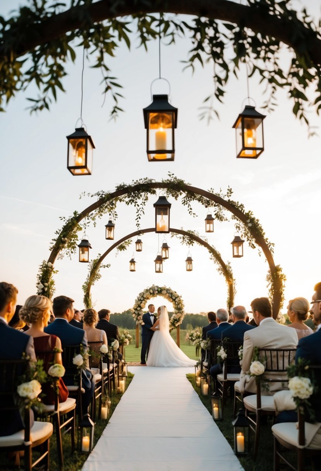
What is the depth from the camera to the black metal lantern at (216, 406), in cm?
590.6
